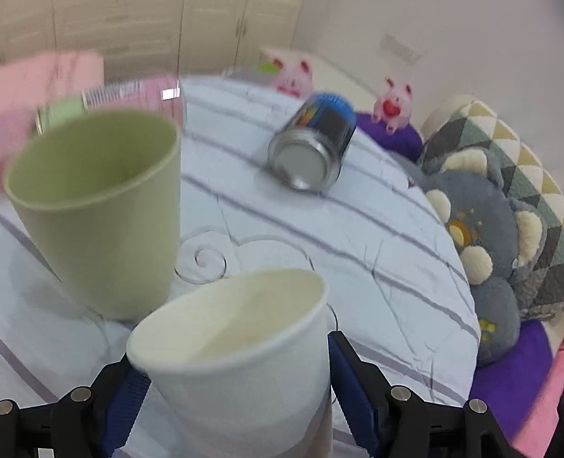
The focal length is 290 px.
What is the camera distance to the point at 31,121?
0.172m

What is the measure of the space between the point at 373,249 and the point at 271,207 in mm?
94

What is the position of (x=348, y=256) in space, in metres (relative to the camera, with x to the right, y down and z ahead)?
(0.054, 0.021, 0.227)

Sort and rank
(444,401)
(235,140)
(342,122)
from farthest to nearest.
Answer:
(235,140), (342,122), (444,401)

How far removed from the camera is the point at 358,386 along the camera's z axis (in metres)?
0.078

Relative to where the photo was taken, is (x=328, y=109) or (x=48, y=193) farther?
(x=328, y=109)

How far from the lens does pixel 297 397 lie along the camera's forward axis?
0.073 meters

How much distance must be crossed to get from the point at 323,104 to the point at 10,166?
0.857 ft

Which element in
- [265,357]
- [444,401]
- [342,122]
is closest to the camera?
[265,357]

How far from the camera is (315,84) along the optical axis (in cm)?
118.4

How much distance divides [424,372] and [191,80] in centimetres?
44.5

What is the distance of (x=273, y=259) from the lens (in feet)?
0.677

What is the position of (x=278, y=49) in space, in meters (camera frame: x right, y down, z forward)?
(0.018, -1.087, 1.510)

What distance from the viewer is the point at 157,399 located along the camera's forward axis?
0.406 ft

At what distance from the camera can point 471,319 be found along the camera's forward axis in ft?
0.745

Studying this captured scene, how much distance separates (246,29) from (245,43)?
106 mm

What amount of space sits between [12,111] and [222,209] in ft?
0.748

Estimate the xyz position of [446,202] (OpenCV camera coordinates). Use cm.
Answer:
(42.7, -7.8, 66.2)

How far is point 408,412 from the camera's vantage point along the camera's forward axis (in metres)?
0.063

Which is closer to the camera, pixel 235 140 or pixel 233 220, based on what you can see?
pixel 233 220

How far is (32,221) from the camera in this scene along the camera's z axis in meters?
0.075

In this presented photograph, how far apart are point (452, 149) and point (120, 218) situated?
0.943 m

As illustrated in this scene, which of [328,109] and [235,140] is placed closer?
[328,109]
